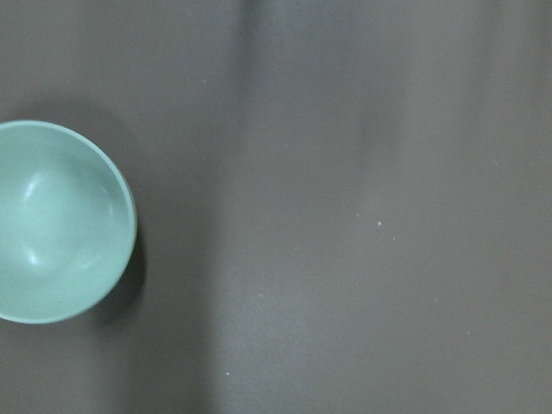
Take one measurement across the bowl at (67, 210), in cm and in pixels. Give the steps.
True size: about 12.7 cm
Edges: (68, 129), (68, 317)
Size in pixels = 317 - 129 = 188 px
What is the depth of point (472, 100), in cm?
32.9
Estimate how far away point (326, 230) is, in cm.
33.0
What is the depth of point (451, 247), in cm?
33.5
